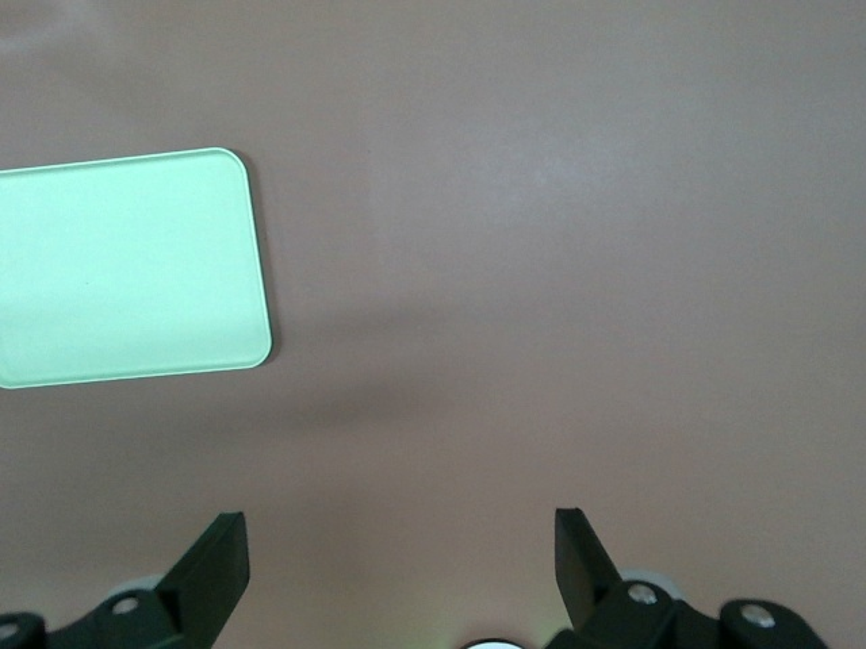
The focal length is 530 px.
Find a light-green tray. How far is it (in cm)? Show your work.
Pixel: (130, 269)
Edge pixels: (118, 160), (136, 376)
Size in pixels = √((136 - 118)² + (376 - 160)²) = 217 px
True size ≈ 26.5 cm
Distance from the camera = focal length · true size / size in pixels = 530 · 26.5 / 217 = 64.7 cm
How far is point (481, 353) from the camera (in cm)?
64.7
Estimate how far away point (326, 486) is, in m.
0.69
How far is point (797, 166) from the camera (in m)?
0.59
